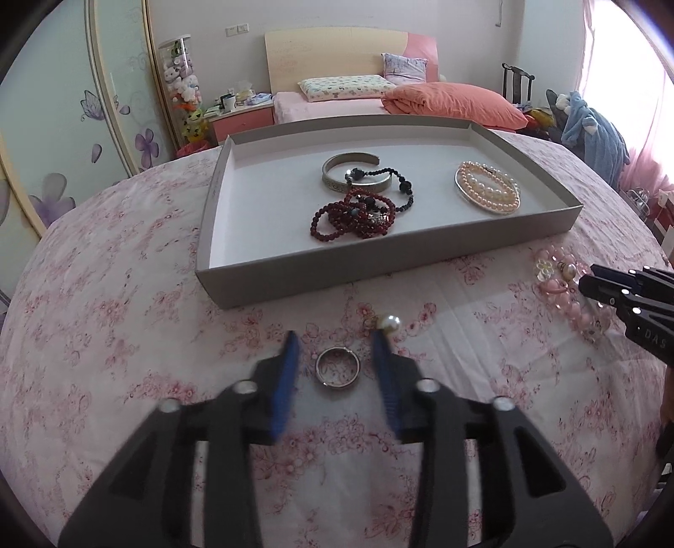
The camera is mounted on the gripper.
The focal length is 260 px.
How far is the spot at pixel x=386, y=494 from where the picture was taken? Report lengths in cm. Approximately 8cm.
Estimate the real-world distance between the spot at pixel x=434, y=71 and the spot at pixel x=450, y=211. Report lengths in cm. Looks like 242cm.
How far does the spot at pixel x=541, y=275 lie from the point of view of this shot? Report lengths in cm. Its depth is about 15cm.
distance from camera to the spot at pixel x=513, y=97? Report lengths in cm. Somewhere near 159cm.
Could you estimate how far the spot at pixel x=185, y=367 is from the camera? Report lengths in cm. Its depth is about 12cm.
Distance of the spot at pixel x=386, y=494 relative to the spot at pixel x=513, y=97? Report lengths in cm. They're about 289cm apart.
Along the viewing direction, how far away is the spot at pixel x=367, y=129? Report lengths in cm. Maybe 27cm.
